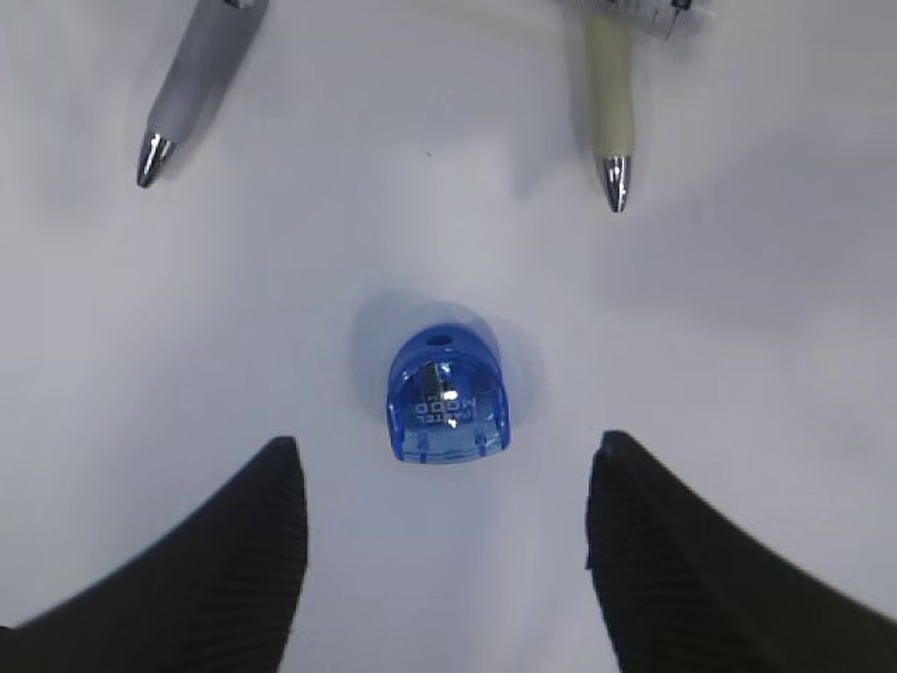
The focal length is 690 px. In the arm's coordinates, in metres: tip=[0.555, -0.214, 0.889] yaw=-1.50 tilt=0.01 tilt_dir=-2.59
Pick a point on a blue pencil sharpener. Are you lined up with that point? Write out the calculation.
Blue pencil sharpener: pixel (446, 400)
Spot straight below the gripper: (436, 265)
Error right in the image ≈ 0.003 m
Error up in the image ≈ -0.033 m
Image right, in the arm's axes = (cos(yaw), sin(yaw)) = (cos(-1.50), sin(-1.50)) = (0.071, -0.997)
Image up, in the arm's axes = (-sin(yaw), cos(yaw)) = (0.997, 0.071)
Move = error right × image right + error up × image up = 0.003 × (0.071, -0.997) + (-0.033) × (0.997, 0.071) = (-0.033, -0.005) m
New position = tip + move = (0.555, -0.214) + (-0.033, -0.005) = (0.522, -0.219) m
Length of the move = √((-0.033)² + (-0.005)²) = 0.033 m
Lined up (within 0.02 m)? 0.033 ≥ 0.02, so no
